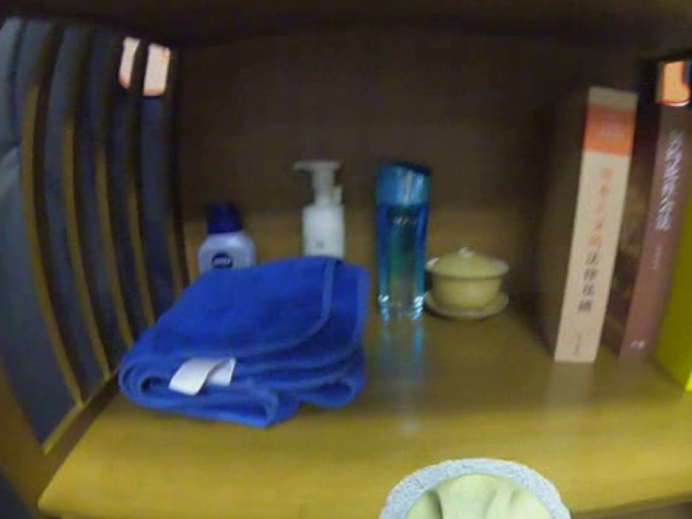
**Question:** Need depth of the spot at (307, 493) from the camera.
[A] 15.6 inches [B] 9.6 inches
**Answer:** [B] 9.6 inches

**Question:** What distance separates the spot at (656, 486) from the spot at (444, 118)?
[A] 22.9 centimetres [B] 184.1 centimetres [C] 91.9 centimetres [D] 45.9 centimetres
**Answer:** [D] 45.9 centimetres

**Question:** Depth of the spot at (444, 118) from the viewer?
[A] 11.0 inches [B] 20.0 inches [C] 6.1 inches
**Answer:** [B] 20.0 inches

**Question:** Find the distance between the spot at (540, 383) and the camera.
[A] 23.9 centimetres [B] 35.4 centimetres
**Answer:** [B] 35.4 centimetres

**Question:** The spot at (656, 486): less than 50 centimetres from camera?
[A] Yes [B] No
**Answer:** [A] Yes

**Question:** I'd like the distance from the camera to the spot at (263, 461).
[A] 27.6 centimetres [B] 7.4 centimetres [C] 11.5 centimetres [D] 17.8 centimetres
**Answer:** [A] 27.6 centimetres

